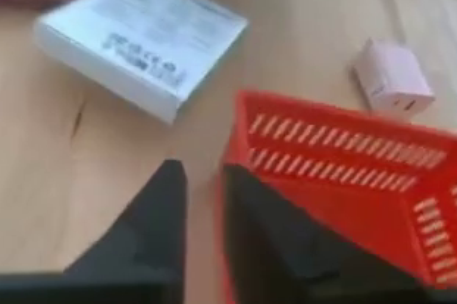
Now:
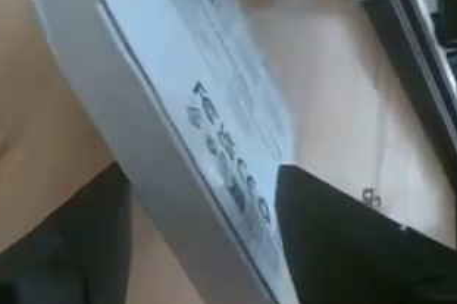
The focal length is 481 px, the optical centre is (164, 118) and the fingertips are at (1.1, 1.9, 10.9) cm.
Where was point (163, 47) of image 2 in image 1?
[93, 31]
